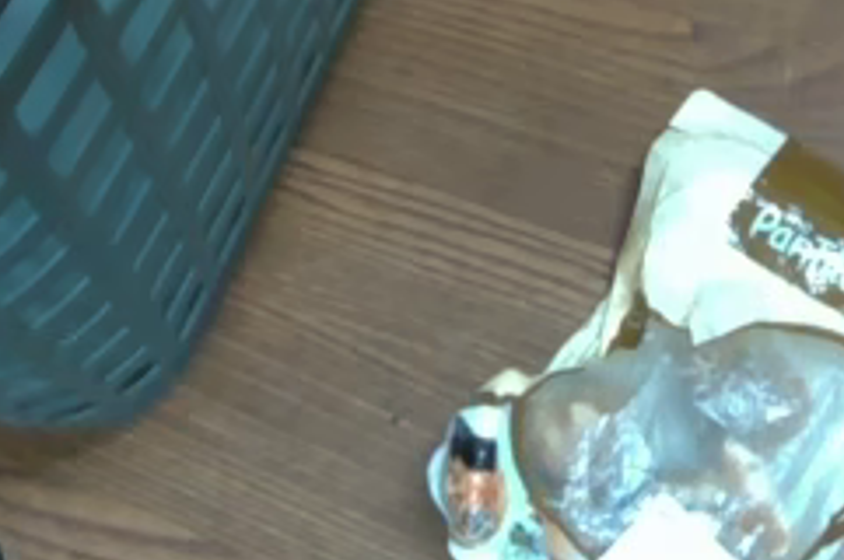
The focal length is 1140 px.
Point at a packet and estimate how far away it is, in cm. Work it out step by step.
Pixel: (653, 474)
Endpoints: (565, 344), (843, 534)
Span in pixels = √((843 - 565)² + (534 - 344)²) = 337 px
True span ≈ 12.2 cm
Depth = focal length · true span / span in pixels = 1140 · 12.2 / 337 = 41.3 cm
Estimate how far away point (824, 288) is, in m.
0.430
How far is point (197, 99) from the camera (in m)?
0.341
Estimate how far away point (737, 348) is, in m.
0.417
